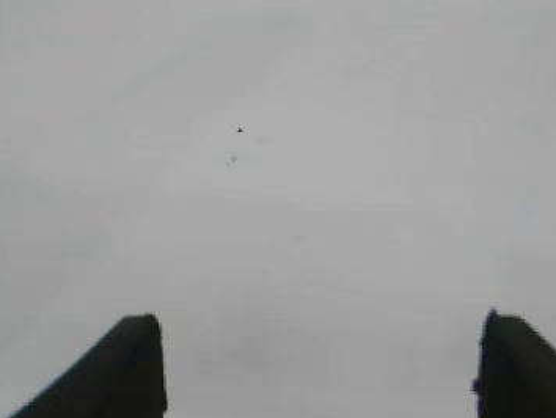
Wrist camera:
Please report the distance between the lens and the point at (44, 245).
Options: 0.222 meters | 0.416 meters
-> 0.416 meters
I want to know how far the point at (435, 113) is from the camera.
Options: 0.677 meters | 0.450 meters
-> 0.450 meters
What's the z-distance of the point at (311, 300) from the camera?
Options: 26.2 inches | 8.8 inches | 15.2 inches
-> 15.2 inches
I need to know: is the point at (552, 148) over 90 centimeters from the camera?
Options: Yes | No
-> No
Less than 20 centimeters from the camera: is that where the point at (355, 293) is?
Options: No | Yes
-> No
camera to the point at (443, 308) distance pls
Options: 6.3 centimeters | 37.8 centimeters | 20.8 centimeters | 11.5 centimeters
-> 37.8 centimeters
